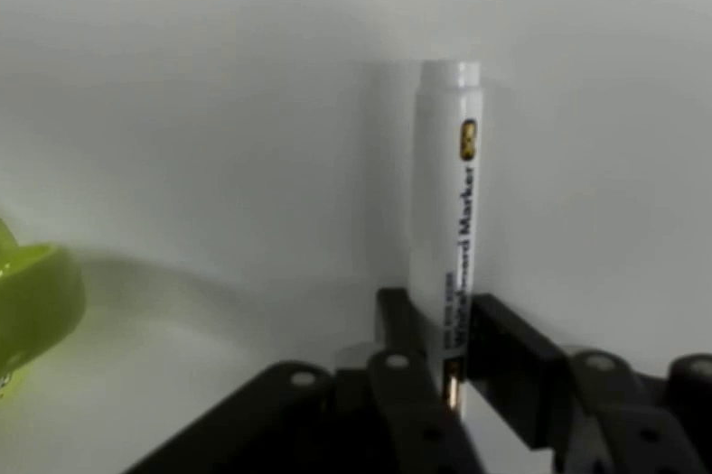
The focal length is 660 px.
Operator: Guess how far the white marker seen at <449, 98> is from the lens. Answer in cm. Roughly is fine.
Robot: 14 cm
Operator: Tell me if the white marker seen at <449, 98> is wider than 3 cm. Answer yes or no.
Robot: No
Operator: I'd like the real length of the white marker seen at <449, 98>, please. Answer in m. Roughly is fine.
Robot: 0.07 m
